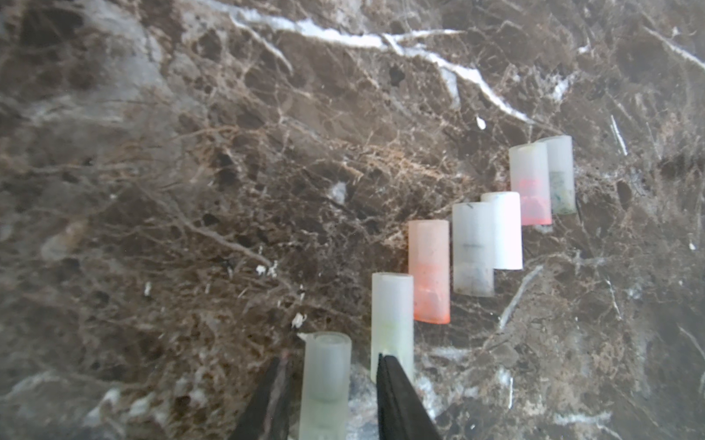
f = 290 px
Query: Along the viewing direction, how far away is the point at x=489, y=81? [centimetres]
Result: 15.0 centimetres
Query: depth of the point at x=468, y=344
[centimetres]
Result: 13.6 centimetres
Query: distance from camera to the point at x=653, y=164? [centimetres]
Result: 21.3 centimetres
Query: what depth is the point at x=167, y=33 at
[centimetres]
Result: 8.9 centimetres
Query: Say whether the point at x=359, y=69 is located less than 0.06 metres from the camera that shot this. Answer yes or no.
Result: no
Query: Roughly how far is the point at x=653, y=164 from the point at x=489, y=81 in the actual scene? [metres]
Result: 0.152 metres
